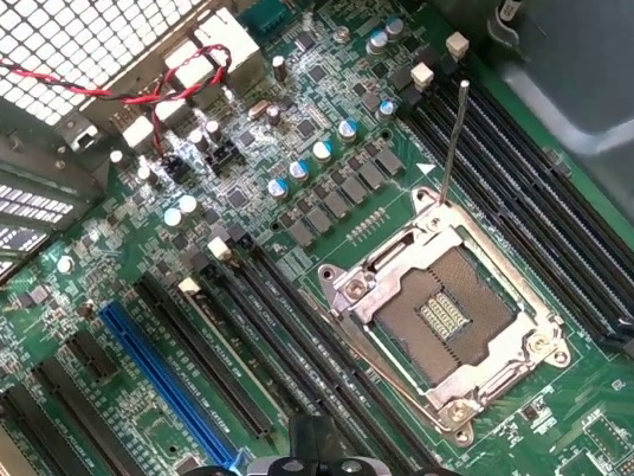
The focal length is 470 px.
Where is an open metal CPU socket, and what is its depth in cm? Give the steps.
Location: (450, 321)
Opposite edges: (381, 245), (506, 391)
Span in pixels = √((506 − 381)² + (391 − 245)²) = 192 px
Actual span ≈ 8.4 cm
Depth = focal length × actual span / span in pixels = 470 × 8.4 / 192 = 20.6 cm
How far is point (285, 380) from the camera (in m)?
0.213
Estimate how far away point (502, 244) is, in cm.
21.1
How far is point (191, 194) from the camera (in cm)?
22.1
